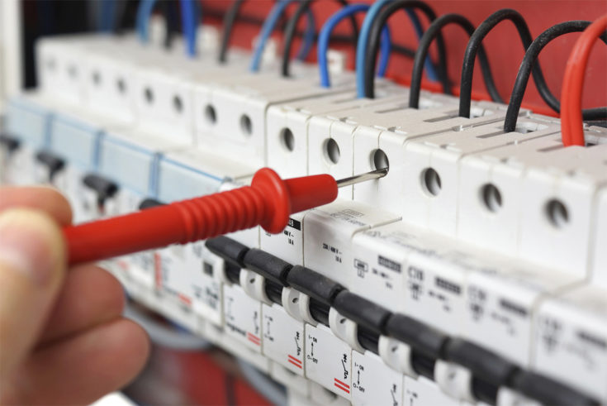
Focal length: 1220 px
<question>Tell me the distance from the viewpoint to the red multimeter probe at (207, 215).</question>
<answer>14 inches</answer>
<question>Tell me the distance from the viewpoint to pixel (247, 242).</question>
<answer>17 inches</answer>
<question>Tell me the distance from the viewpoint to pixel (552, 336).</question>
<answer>13 inches</answer>
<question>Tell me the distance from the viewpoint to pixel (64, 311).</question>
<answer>13 inches</answer>
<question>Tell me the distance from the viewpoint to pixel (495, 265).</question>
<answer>14 inches</answer>
